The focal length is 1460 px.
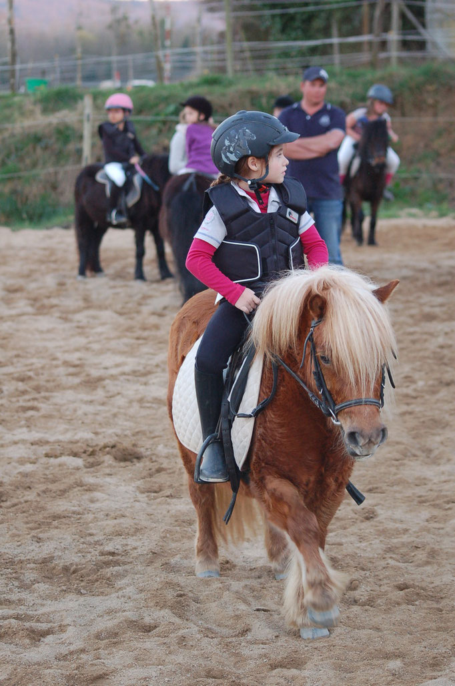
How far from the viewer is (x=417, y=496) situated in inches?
324

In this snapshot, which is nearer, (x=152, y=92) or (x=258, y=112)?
(x=258, y=112)

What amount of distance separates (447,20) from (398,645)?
39.7 meters

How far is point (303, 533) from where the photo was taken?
16.9 ft

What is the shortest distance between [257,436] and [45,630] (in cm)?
111

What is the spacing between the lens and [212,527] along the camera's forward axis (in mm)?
6930

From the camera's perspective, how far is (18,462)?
29.9 ft

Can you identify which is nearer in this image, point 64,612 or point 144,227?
point 64,612

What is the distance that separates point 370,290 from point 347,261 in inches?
621

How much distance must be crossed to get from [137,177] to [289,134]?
45.5 ft

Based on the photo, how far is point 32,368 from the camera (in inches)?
510

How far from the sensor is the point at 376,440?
15.3 feet

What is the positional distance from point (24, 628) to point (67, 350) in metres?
8.58

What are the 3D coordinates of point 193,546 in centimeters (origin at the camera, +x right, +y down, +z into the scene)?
(-17, 102, 728)

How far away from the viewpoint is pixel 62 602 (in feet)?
20.1

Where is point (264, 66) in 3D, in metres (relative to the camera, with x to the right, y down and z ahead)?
(1.17, -8.74, 46.19)

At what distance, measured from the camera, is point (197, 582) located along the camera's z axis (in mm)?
6578

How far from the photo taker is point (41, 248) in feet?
81.0

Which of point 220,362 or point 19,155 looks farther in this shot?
point 19,155

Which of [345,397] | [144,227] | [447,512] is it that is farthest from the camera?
[144,227]

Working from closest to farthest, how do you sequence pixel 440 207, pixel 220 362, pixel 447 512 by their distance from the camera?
pixel 220 362 < pixel 447 512 < pixel 440 207

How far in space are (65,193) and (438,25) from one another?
1564cm

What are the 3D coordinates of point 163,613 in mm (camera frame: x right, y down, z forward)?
(-259, 1090, 5883)
